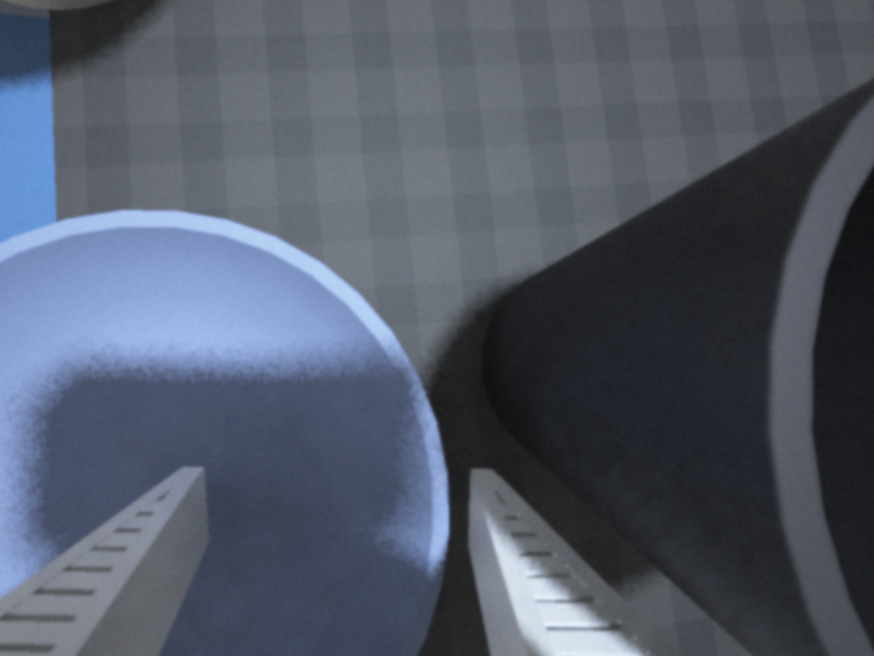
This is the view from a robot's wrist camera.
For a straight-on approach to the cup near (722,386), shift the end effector 35 millimeters right and 50 millimeters up.
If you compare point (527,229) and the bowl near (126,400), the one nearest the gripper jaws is the bowl near (126,400).
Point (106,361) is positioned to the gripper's left.
